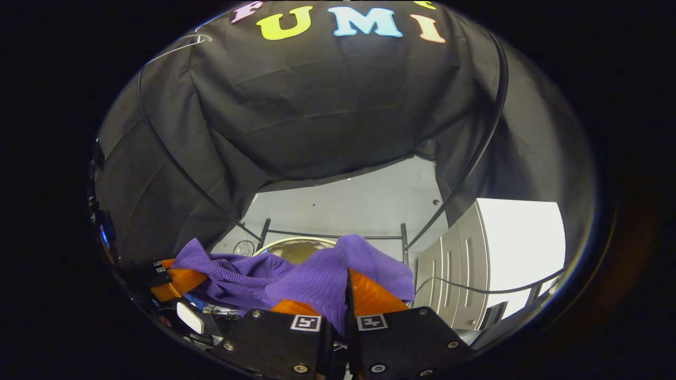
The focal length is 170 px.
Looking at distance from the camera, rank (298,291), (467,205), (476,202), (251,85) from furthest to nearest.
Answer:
(467,205), (251,85), (476,202), (298,291)

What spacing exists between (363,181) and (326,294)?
109.0cm

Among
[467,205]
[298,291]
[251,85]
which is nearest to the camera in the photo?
[298,291]

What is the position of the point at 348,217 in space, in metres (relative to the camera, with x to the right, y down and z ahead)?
(0.055, 0.150, 0.974)

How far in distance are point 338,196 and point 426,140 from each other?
0.852 metres

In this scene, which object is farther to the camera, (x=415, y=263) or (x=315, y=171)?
(x=315, y=171)

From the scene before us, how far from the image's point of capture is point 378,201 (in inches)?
40.82

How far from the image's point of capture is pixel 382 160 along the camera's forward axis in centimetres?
116.7

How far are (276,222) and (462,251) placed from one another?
0.956 meters

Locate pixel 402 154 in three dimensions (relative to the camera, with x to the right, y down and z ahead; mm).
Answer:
(477, -337, 1163)

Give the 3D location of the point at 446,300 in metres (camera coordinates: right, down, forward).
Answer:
(0.323, 0.361, 0.334)

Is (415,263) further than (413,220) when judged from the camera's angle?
No

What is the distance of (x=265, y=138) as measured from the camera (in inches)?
36.33

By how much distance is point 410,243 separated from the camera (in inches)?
30.25

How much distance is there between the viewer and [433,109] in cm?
85.3

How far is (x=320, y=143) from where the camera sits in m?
1.005

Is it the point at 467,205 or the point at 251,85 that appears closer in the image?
the point at 251,85

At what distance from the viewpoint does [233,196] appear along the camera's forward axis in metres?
0.973

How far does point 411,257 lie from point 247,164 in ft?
3.983

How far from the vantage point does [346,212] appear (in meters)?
0.997

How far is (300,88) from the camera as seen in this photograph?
2.356 feet

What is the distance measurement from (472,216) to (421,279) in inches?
19.05

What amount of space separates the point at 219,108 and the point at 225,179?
0.524 m
